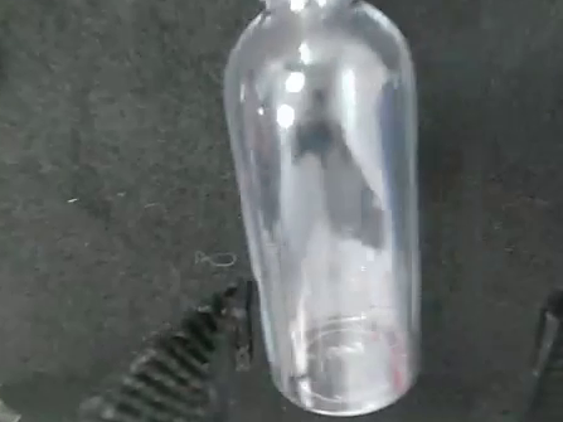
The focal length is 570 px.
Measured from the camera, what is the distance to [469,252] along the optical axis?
16.1 centimetres

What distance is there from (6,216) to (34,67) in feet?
0.154

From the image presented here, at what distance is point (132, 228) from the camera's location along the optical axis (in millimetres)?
170

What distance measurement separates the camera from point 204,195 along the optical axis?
0.162 metres

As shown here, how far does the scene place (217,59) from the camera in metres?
0.143

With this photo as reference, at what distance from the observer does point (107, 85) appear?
150mm

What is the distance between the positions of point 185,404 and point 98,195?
87 mm

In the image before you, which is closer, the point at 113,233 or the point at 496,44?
the point at 496,44

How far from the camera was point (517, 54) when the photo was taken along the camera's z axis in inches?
5.35

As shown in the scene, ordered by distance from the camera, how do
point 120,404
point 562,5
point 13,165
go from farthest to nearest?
point 13,165, point 562,5, point 120,404

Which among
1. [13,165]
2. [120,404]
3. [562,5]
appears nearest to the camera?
[120,404]

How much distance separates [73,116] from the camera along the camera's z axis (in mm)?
155

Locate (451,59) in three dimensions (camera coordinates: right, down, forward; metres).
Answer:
(0.041, -0.037, 0.138)

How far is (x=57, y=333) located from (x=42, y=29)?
97mm

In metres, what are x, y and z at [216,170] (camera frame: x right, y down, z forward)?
(-0.018, -0.011, 0.158)

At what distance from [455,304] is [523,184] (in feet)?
0.138

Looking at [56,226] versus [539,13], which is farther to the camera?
[56,226]

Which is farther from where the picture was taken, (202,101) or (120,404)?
(202,101)

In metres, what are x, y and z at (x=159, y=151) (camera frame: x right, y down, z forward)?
(-0.033, -0.016, 0.157)

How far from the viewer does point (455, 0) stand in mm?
132

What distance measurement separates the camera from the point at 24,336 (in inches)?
7.60

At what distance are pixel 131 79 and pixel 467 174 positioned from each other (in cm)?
9.1
